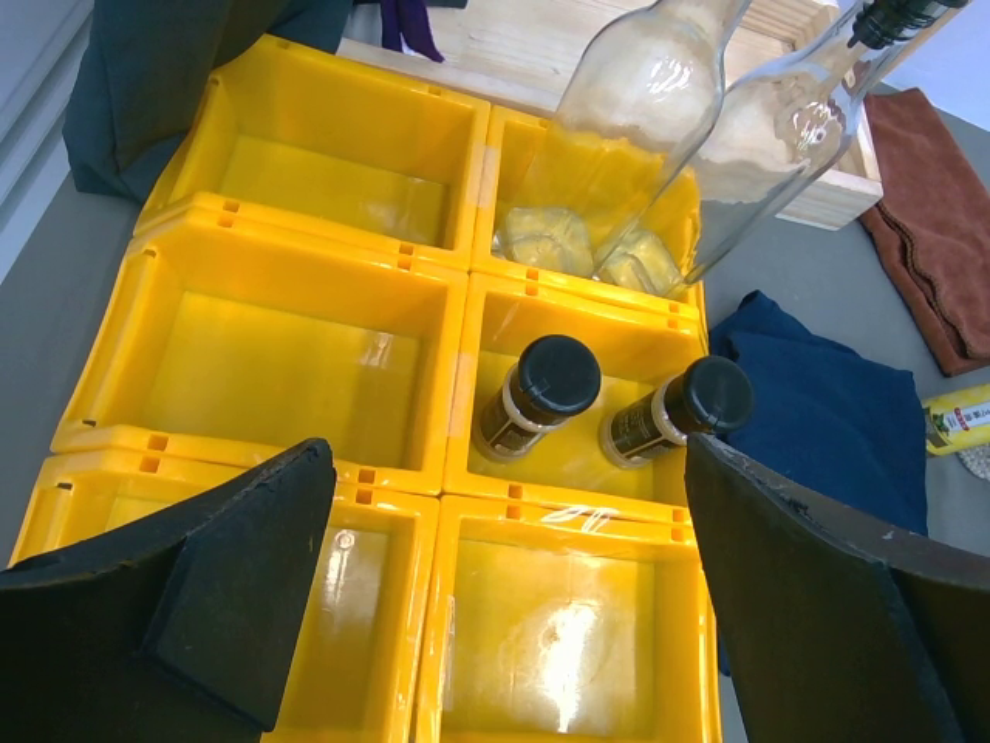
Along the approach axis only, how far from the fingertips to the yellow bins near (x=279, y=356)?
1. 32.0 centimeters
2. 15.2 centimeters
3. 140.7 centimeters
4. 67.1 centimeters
2. 15.2 centimeters
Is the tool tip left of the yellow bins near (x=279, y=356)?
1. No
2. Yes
1. No
